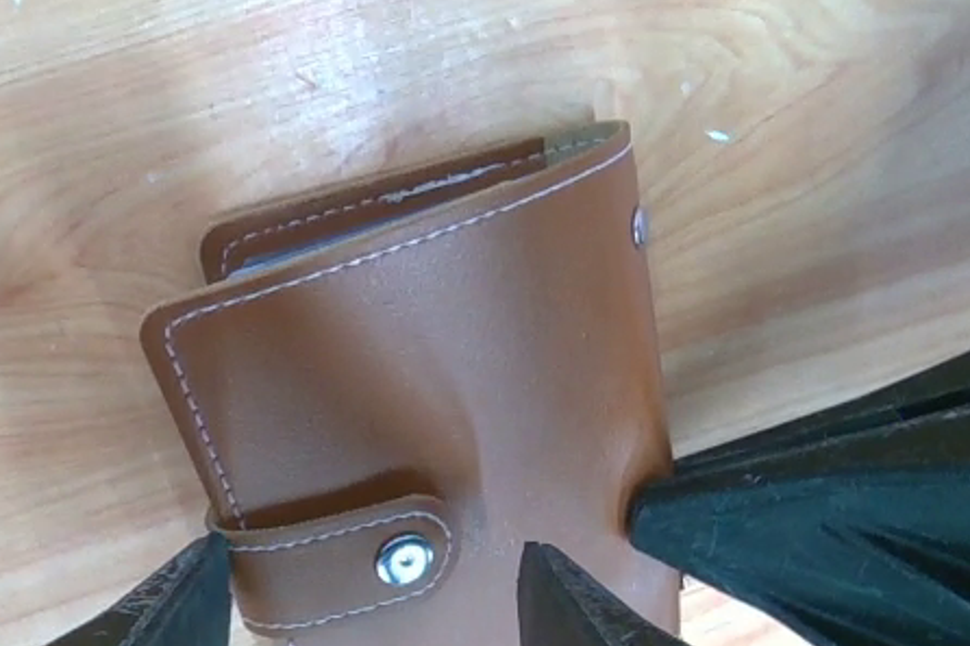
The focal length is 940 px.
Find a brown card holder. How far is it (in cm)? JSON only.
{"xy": [407, 357], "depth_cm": 14.4}
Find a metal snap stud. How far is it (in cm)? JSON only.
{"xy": [407, 553], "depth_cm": 15.6}
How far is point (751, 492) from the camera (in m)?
0.152
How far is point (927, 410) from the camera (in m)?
0.142
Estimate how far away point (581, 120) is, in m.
0.153
